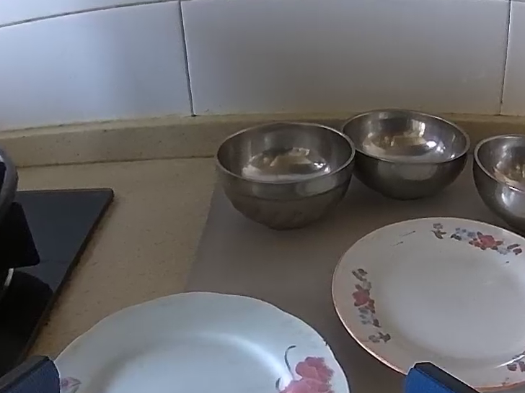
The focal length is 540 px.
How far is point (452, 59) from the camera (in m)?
0.485
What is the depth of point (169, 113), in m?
0.553
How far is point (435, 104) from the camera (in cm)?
51.5
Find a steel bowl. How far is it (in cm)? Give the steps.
Position in the image: (283, 189)
Endpoints: (218, 175), (350, 175)
Apparent span = 350 - 218 = 132 px
Physical span: about 10.0 cm
Depth = focal length * physical span / apparent span = 540 * 10.0 / 132 = 40.9 cm
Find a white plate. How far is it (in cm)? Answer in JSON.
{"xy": [467, 296], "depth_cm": 34.4}
